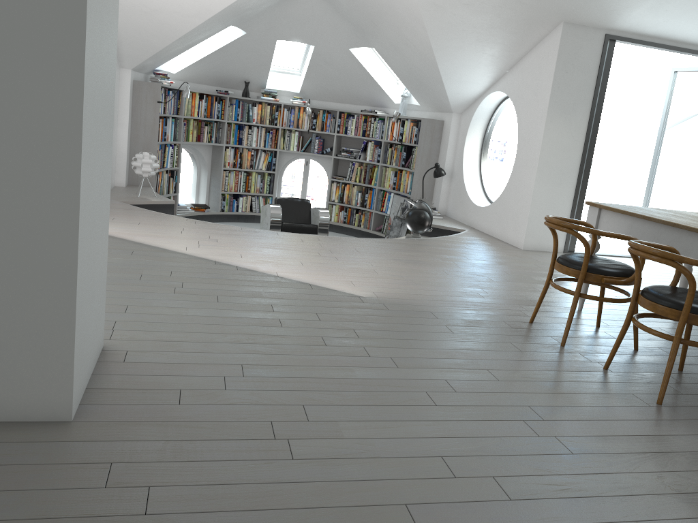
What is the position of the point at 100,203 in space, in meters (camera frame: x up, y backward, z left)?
(0.16, -2.39, 0.98)

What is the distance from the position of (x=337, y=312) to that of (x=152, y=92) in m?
5.42

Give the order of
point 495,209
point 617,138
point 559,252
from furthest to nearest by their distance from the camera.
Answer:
point 617,138, point 495,209, point 559,252

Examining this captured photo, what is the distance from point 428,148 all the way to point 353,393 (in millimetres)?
6732

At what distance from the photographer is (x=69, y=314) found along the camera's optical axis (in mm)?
2033

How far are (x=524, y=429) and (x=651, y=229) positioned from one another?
194 centimetres

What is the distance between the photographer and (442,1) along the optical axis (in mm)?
6012

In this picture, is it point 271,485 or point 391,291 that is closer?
point 271,485

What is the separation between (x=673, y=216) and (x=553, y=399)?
184 cm

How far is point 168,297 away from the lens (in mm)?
3587

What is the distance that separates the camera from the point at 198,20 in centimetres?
642

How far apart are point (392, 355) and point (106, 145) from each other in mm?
1678

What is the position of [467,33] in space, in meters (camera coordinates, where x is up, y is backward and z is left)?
(2.29, -6.56, -1.28)

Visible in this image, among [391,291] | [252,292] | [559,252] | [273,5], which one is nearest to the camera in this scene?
[252,292]

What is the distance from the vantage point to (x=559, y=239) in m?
6.86

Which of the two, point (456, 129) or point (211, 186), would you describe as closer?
point (456, 129)

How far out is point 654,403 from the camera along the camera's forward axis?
114 inches

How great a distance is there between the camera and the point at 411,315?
12.5 ft

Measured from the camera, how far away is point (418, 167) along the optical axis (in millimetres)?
8932

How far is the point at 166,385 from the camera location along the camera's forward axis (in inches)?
97.2

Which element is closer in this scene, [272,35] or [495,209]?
[495,209]

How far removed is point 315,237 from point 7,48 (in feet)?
14.0

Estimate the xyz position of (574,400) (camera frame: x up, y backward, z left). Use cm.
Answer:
(-73, -282, -105)
